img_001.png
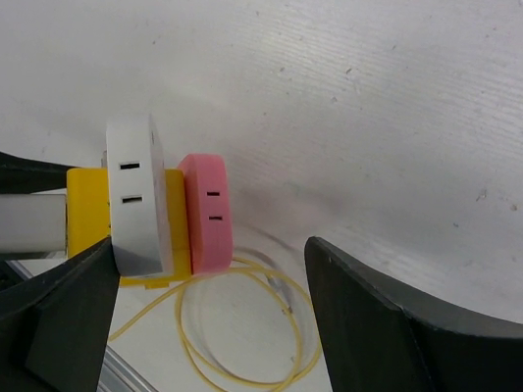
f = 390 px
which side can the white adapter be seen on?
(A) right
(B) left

B

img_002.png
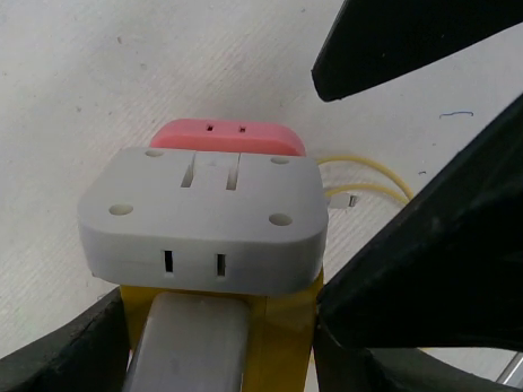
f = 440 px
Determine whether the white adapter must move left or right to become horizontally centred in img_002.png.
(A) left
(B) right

B

